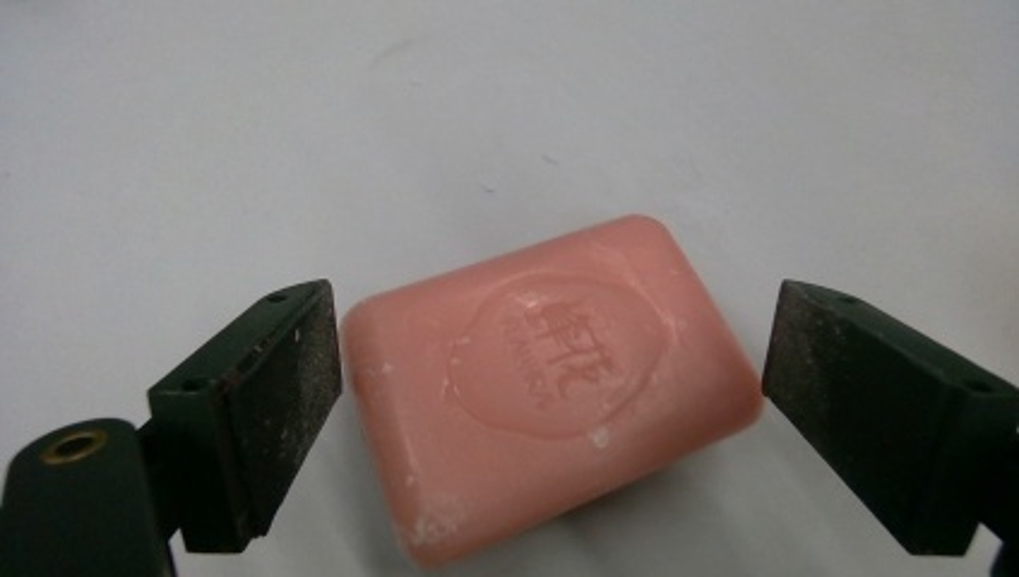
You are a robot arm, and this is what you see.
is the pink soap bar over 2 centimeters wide Yes.
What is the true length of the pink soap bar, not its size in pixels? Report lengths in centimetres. 7.3 centimeters, roughly.
